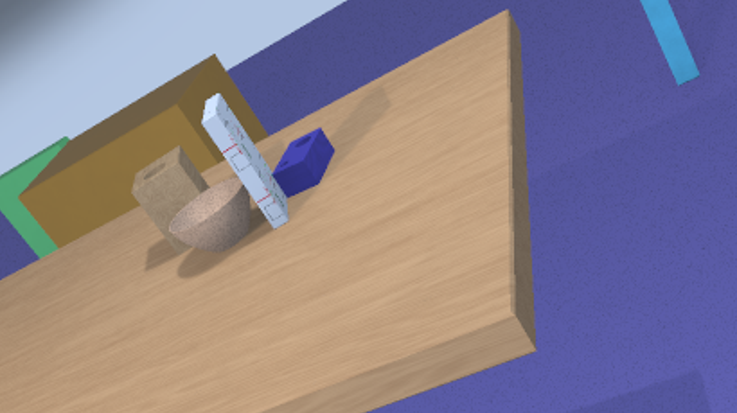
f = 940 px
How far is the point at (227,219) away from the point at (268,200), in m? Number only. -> 0.041
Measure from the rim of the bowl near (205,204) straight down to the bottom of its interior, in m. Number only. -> 0.034
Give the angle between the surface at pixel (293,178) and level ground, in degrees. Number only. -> 90
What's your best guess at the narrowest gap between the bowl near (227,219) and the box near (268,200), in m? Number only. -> 0.006
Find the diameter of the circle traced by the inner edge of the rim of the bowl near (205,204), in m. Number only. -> 0.079
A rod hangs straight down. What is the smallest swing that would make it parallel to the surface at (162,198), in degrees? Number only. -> 0
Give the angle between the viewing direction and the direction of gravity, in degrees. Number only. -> 69
